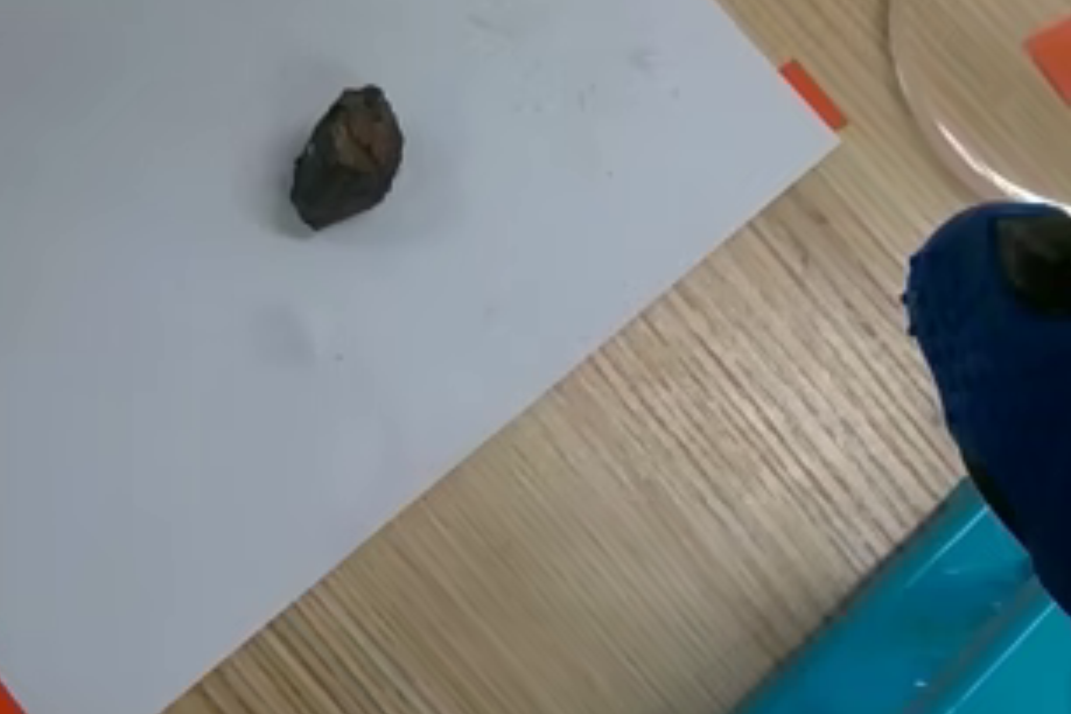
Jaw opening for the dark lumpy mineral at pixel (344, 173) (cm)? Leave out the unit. 1.7
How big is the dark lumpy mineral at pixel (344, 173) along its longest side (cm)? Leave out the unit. 2.8
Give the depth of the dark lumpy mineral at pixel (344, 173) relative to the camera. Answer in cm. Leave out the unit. 25.5
